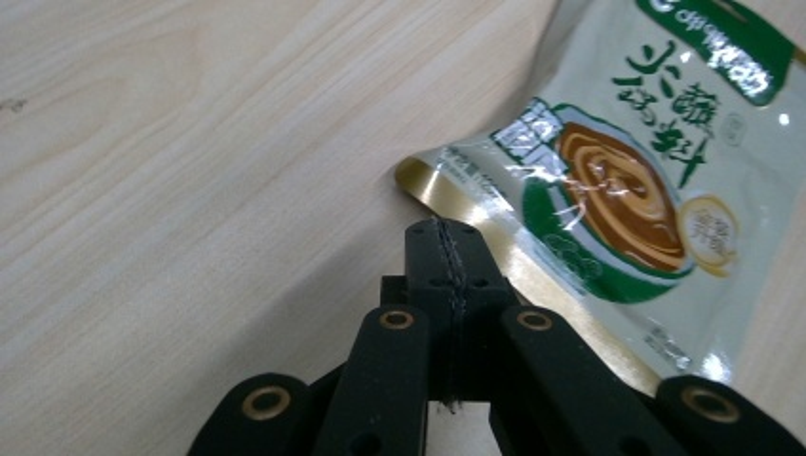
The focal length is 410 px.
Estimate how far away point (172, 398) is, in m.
0.11
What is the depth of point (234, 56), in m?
0.15
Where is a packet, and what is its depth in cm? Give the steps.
Location: (628, 192)
Edges: (537, 62), (769, 269)
Apparent size = sqrt((769 - 537)**2 + (269 - 62)**2) = 311 px
Physical size ~ 11.7 cm
Distance from the camera = focal length * physical size / apparent size = 410 * 11.7 / 311 = 15.4 cm
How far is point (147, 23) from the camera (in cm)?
14.2
